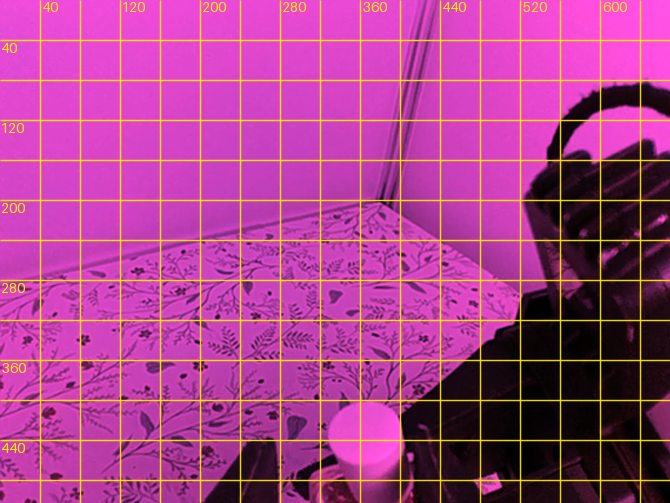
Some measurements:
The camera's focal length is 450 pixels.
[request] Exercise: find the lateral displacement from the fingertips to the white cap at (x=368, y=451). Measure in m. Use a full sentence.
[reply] The side-to-side move that centers the gripper on the white cap at (x=368, y=451) is 0.004 meters right.
